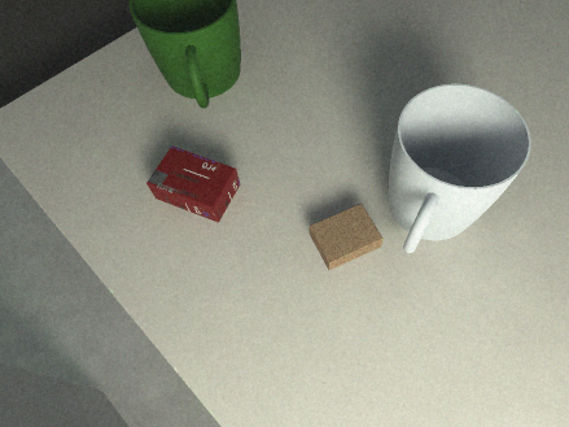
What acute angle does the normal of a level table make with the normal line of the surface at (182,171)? 0°
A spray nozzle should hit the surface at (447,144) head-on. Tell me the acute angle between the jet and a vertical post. 83°
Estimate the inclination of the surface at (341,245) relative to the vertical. 90°
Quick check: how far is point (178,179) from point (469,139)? 26.3 cm
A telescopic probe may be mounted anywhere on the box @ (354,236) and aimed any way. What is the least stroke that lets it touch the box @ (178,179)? 8.2 cm
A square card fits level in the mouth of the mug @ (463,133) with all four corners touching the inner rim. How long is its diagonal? 9.4 cm
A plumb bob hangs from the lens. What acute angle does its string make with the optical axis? 29°
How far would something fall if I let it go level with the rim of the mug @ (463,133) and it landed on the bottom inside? 9.8 cm
